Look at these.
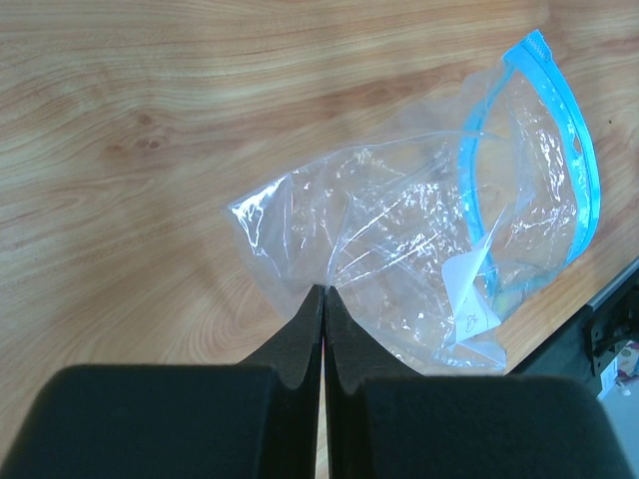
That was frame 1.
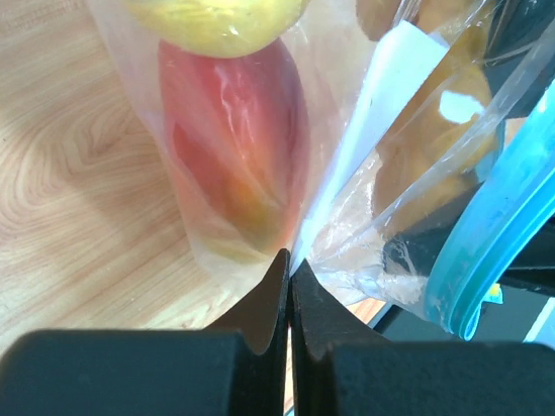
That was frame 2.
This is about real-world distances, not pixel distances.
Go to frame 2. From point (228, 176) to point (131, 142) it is 5cm.
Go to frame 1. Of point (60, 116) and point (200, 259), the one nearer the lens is point (60, 116).
